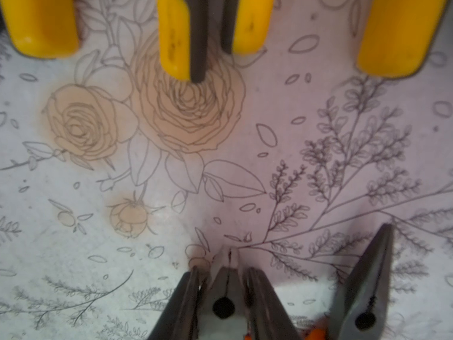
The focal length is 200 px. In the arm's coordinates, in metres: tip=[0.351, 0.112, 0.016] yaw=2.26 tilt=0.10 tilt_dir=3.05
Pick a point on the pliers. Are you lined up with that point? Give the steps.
Pliers: pixel (226, 305)
Going straight down, the gripper lands at: (223, 285)
Error right in the picture ~ 0.001 m
Error up in the picture ~ 0.006 m (measured parallel to the ground, though from here the point appears below the landing spot)
Picture right, in the arm's axes = (cos(yaw), sin(yaw)) = (cos(2.26), sin(2.26)) = (-0.636, 0.772)
Picture up, in the arm's axes = (-sin(yaw), cos(yaw)) = (-0.772, -0.636)
Move = error right * picture right + error up * picture up = 0.001 * (-0.636, 0.772) + 0.006 * (-0.772, -0.636) = (-0.005, -0.003) m
Goal = tip + move = (0.351, 0.112) + (-0.005, -0.003) = (0.346, 0.109) m
Length of the move = sqrt((-0.005)**2 + (-0.003)**2) = 0.006 m
Lined up (within 0.02 m)? 0.006 < 0.02, so yes
